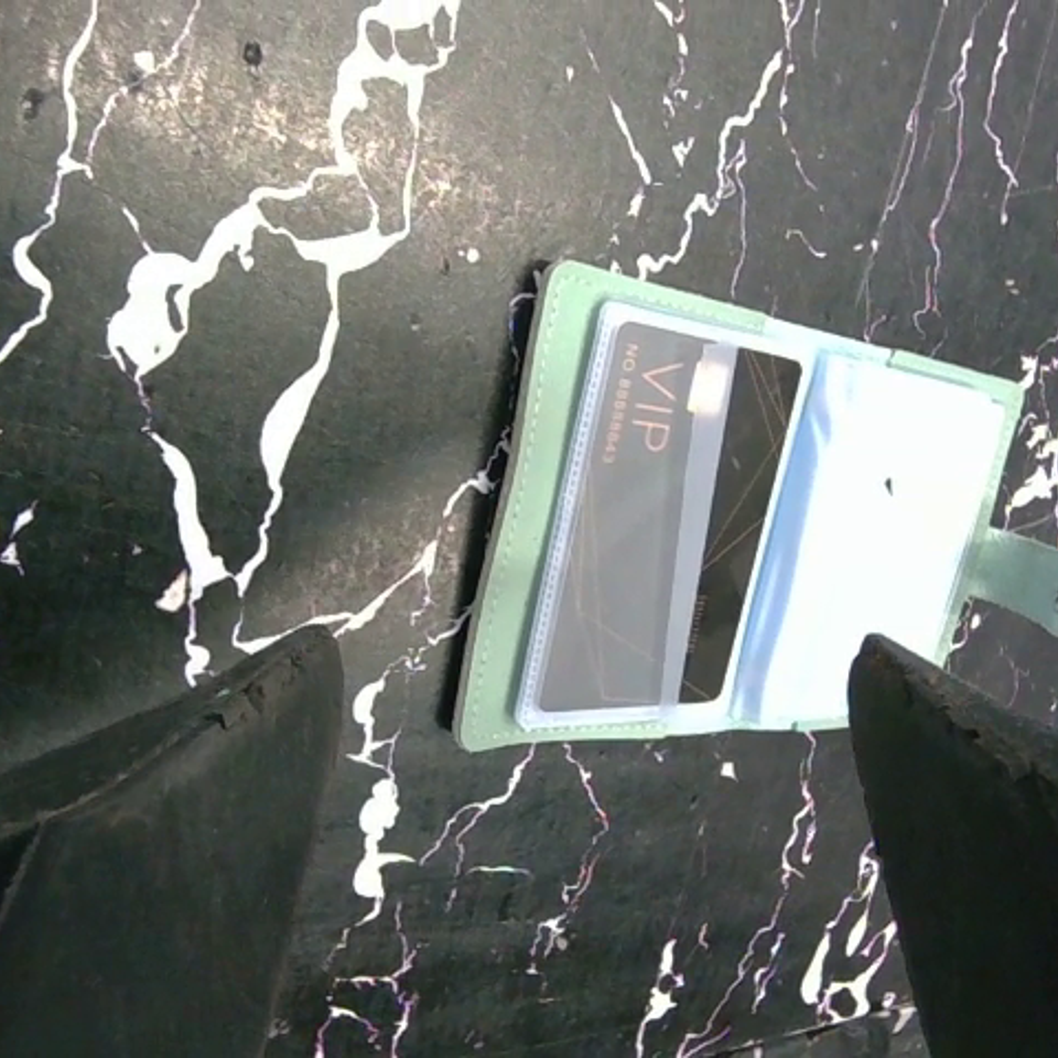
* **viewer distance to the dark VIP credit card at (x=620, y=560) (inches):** 8
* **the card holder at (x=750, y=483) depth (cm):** 22
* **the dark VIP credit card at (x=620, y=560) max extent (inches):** 3
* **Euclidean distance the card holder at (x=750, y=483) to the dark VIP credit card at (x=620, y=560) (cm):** 4
